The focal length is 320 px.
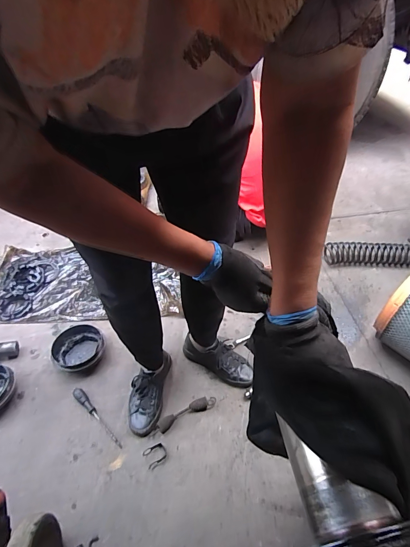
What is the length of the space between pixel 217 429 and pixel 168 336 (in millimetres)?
364

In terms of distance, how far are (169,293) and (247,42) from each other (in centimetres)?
108.5

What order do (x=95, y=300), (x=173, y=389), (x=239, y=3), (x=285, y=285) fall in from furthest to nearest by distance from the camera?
1. (x=95, y=300)
2. (x=173, y=389)
3. (x=285, y=285)
4. (x=239, y=3)

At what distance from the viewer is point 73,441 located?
89.6 centimetres

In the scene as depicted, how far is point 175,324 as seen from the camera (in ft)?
3.845

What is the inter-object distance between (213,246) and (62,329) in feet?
3.127

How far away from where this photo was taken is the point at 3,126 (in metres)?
0.261

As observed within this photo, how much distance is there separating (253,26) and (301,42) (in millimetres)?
41

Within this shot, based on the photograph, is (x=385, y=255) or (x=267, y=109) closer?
(x=267, y=109)

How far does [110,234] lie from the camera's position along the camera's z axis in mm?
356

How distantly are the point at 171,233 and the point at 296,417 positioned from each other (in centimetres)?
25.0

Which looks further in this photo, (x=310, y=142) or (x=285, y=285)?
(x=285, y=285)

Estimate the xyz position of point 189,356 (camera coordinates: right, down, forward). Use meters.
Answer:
(-0.049, 0.274, 1.056)

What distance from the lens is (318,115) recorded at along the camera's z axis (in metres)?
0.290

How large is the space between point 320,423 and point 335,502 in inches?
2.73

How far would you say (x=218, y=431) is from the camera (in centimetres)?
89.5

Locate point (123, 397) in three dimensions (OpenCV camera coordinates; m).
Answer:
(-0.240, 0.373, 0.971)

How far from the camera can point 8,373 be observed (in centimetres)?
100.7

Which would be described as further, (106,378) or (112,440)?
(106,378)

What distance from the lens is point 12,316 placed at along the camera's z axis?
123.2cm

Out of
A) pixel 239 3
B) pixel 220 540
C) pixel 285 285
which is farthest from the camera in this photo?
pixel 220 540

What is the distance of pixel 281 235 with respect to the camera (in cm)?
34.7

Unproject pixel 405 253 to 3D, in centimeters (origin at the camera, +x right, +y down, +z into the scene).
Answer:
(89.1, -8.8, 137.1)
